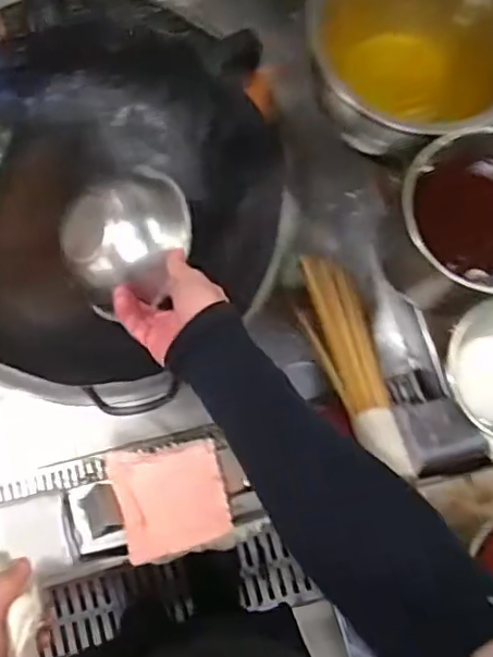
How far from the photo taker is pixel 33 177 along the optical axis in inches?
30.52

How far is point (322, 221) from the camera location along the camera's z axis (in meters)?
0.932

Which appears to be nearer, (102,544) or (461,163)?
(102,544)

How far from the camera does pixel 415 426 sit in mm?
785

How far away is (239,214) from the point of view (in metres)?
0.787

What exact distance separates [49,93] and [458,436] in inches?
26.20

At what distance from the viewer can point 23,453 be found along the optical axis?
0.801 meters

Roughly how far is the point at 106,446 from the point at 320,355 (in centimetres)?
31.0

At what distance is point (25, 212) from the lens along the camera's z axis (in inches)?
30.06

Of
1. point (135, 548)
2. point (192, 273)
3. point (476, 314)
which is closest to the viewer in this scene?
point (192, 273)

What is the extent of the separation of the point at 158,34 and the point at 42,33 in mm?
143

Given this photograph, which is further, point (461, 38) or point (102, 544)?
point (461, 38)

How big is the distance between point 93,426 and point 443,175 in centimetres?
53.4

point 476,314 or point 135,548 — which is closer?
point 135,548

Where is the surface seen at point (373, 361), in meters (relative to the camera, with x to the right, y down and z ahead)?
(0.146, 0.043, 0.779)

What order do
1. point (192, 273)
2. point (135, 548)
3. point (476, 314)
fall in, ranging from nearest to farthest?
point (192, 273) < point (135, 548) < point (476, 314)

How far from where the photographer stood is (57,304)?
2.600 feet

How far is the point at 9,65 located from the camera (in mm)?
767

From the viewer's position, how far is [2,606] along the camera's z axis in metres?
0.482

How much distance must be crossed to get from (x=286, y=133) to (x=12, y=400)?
52.3cm

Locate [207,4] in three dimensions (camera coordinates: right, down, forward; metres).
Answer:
(-0.065, -0.470, 0.962)

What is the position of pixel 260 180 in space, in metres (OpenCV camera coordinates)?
(0.011, -0.175, 0.780)

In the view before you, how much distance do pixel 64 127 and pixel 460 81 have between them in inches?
20.11
